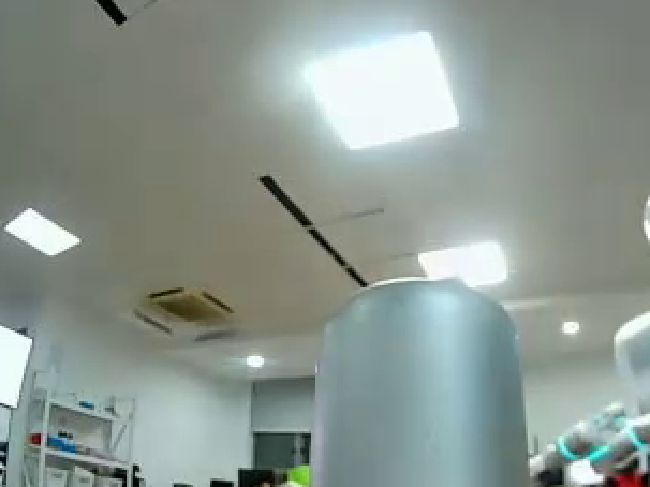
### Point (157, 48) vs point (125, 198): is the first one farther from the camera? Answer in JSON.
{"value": false}

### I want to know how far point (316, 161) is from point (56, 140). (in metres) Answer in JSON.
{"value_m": 1.64}

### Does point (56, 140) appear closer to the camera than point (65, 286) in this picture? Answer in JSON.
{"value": true}

